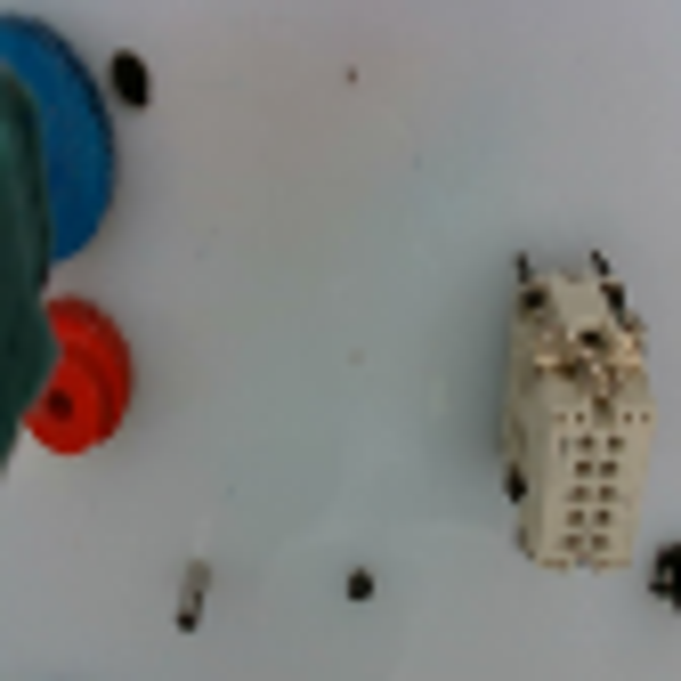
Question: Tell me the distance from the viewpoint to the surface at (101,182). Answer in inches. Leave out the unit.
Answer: 12.2

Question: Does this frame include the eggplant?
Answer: no

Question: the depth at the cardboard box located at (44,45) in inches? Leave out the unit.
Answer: not visible

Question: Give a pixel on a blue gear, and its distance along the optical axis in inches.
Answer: (60,158), 12.0 inches

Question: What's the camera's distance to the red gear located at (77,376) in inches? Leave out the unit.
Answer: 12.7

